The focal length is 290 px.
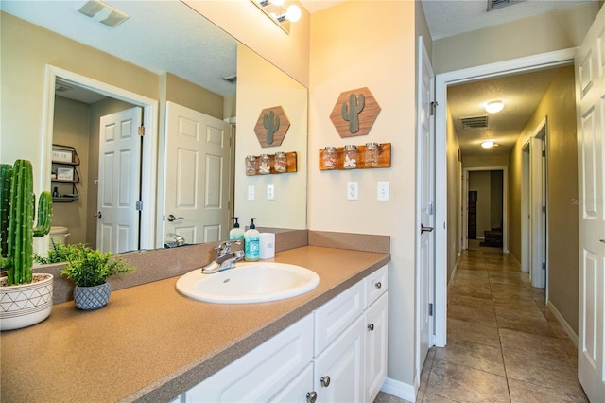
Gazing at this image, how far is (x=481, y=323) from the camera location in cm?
267

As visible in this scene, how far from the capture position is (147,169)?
1.10 meters

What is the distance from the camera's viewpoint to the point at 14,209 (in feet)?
2.11

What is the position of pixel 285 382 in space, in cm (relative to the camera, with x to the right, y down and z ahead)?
(-5, 49, 79)

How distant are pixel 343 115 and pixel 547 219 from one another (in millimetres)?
2901

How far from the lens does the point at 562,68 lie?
2664 mm

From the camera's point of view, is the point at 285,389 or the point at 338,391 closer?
the point at 285,389

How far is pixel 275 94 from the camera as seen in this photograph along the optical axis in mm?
1806

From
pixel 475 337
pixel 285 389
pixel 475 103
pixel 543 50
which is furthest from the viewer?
pixel 475 103

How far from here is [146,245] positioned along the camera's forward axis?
107 cm

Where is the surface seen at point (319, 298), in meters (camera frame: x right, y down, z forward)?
(0.06, 0.31, 0.93)

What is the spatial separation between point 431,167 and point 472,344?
4.70ft

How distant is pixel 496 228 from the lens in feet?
29.2

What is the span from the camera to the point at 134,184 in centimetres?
105

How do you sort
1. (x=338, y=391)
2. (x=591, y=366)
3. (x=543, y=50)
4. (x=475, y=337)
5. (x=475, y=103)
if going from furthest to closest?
(x=475, y=103) → (x=475, y=337) → (x=543, y=50) → (x=591, y=366) → (x=338, y=391)

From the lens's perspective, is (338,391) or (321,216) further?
(321,216)

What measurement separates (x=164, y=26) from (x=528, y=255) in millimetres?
5693

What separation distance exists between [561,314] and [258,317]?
3.25 metres

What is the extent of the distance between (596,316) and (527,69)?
1621 mm

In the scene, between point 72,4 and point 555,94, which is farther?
point 555,94

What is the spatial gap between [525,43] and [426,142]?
98 cm

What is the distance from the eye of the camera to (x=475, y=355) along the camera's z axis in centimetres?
212

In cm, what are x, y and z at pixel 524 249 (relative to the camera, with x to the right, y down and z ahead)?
(363, 78, 473)
